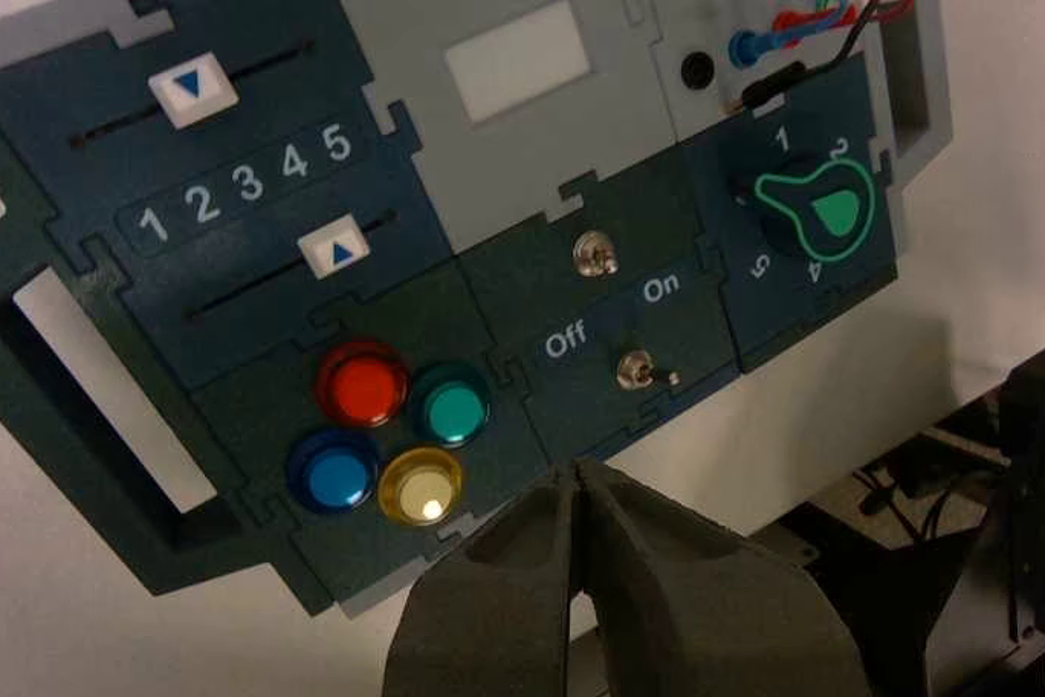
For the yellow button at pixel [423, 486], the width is 31 millimeters.
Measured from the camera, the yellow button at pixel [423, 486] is 249 millimeters away.
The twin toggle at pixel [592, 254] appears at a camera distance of 252 millimeters.
